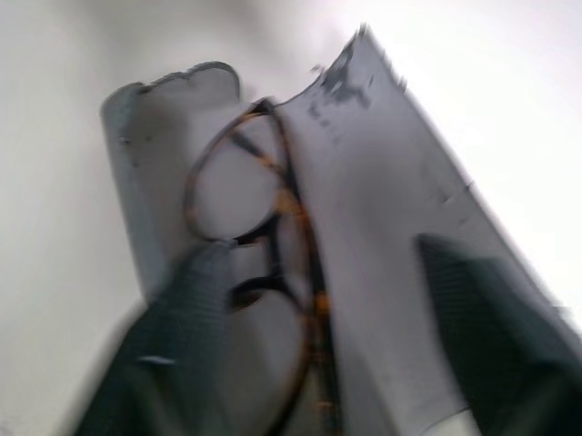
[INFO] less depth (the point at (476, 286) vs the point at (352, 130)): The point at (476, 286).
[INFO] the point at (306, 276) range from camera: 12.3 centimetres.
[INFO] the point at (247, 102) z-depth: 17.2 centimetres.
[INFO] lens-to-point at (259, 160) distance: 15.7 centimetres.
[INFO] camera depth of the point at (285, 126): 16.8 centimetres.
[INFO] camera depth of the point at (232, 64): 18.1 centimetres.
